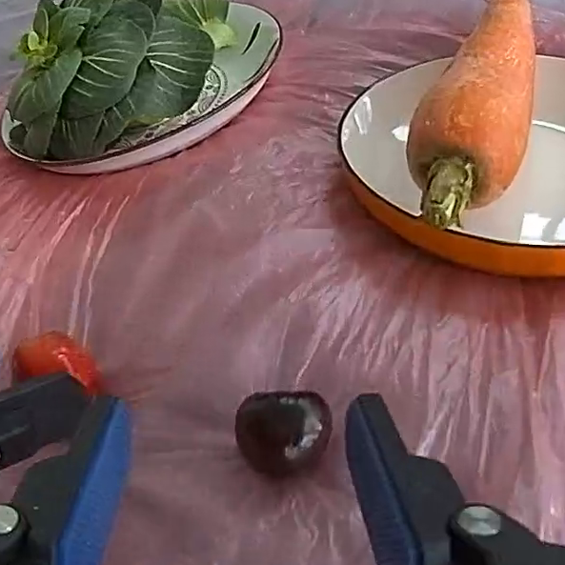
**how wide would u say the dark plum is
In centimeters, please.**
It measures about 2.8 centimetres.

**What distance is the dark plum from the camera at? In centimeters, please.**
It's 15.9 centimetres away.

